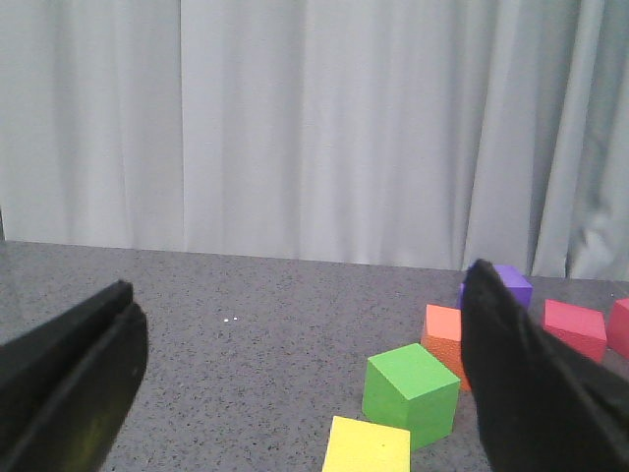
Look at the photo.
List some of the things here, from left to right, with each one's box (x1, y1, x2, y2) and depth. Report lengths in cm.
white curtain: [0, 0, 629, 279]; 69.8 cm
yellow block: [322, 416, 410, 472]; 35.5 cm
green block: [363, 343, 461, 450]; 41.8 cm
orange block: [421, 304, 471, 391]; 50.0 cm
purple block: [456, 265, 533, 309]; 60.3 cm
red block: [543, 300, 606, 362]; 52.1 cm

